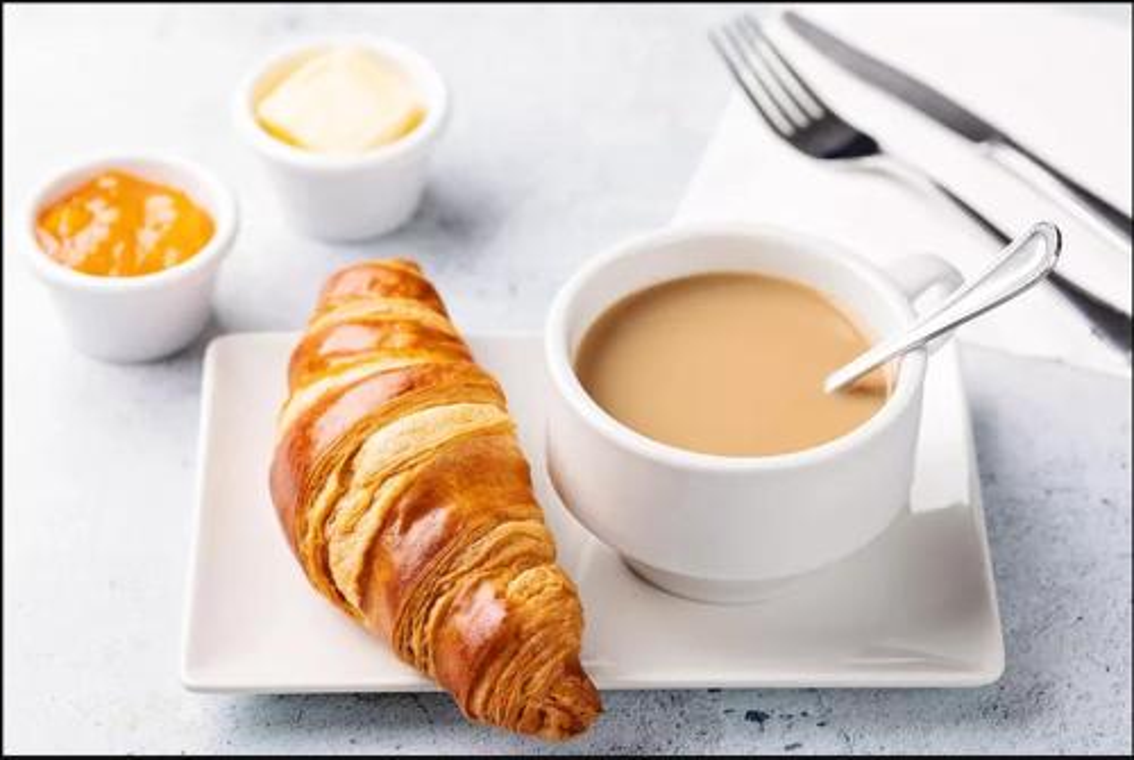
The estimated length of the butter pat near (341,103) is 51 millimeters.
Measured across, the small white bowl near (144,296) comes to 63 millimeters.
The croissant near (425,502) is roughly 61 millimeters across.
When the butter pat near (341,103) and the white saucer near (624,613) are compared by camera distance, the farther is the butter pat.
Of the small white bowl near (144,296) and the white coffee cup near (735,493), the more remote from the camera is the small white bowl.
By my estimate, the croissant near (425,502) is 691 millimeters from the camera.
To fit around the white coffee cup near (735,493), the fingers should spread 96 millimeters.
